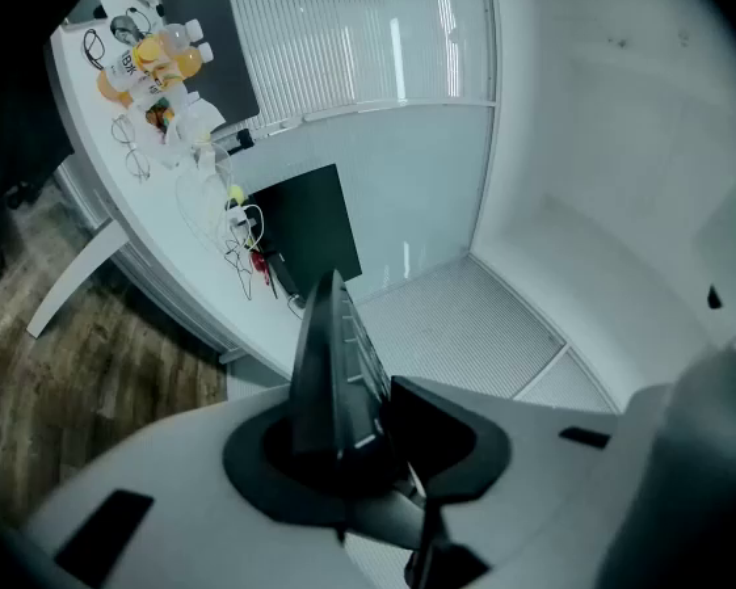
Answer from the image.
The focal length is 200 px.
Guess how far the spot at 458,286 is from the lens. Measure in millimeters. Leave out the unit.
1661

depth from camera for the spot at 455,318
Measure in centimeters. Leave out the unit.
148.9

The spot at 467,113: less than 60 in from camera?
Yes.

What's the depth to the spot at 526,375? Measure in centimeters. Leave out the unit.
114.7

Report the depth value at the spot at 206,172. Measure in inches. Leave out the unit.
17.7

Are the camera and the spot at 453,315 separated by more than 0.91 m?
Yes.

